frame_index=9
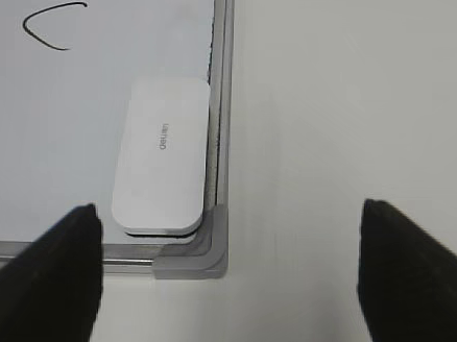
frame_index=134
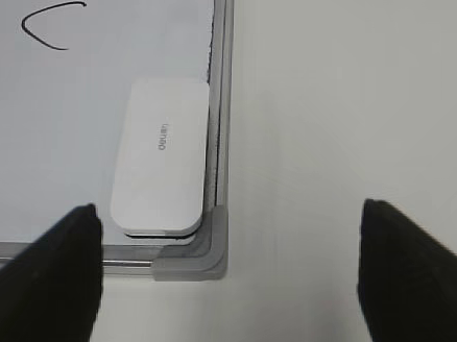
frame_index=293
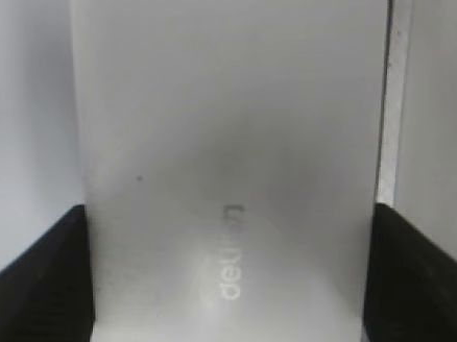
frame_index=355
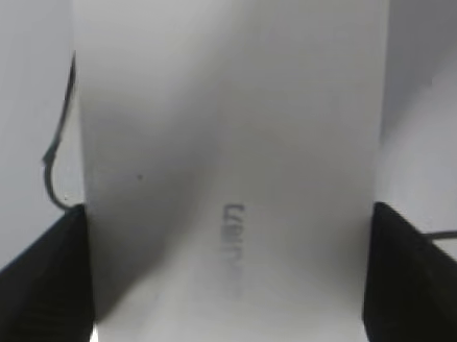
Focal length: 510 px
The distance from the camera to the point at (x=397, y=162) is 18 cm.
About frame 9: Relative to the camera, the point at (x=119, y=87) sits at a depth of 43 cm.
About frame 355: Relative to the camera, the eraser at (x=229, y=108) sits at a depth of 10 cm.
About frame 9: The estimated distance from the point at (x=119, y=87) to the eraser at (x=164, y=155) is 10 cm.
